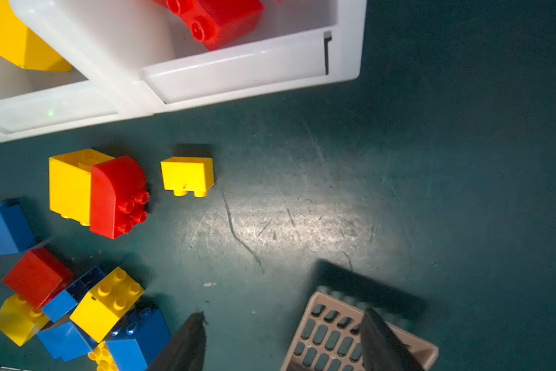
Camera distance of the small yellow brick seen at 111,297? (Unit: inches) 8.0 in
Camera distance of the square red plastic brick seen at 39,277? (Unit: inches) 8.7 in
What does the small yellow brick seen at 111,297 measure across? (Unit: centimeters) 3.1 cm
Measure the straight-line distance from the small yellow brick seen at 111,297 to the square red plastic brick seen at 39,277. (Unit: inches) 3.1 in
